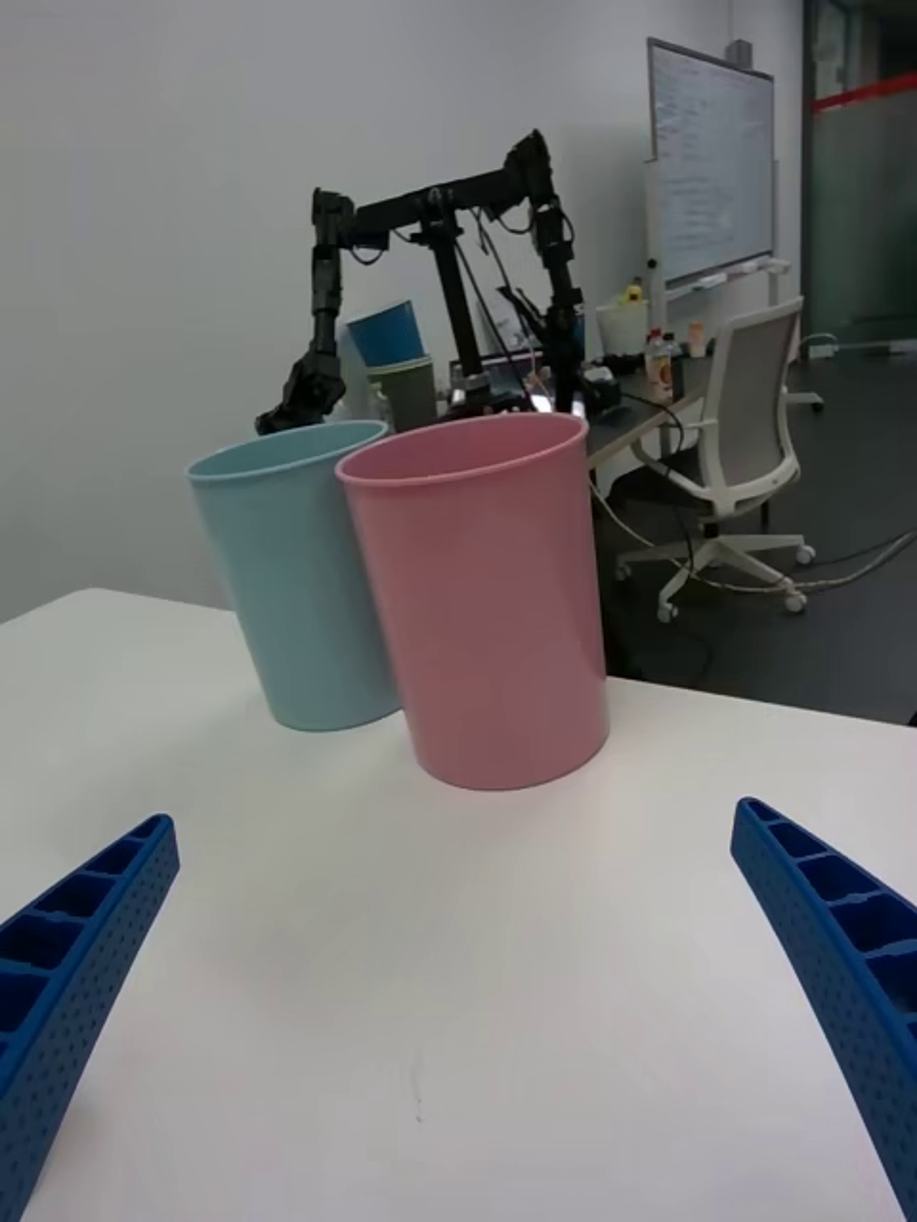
Planning a pinch grasp on the pink bin at column 486, row 604: how wide is it?
Answer: about 14.3 cm
Let me know the length of the pink bin at column 486, row 604.
Answer: about 26.7 cm
Ranking the light blue bin at column 297, row 573 and the pink bin at column 486, row 604 by distance from the camera, which comes out farther?
Answer: the light blue bin
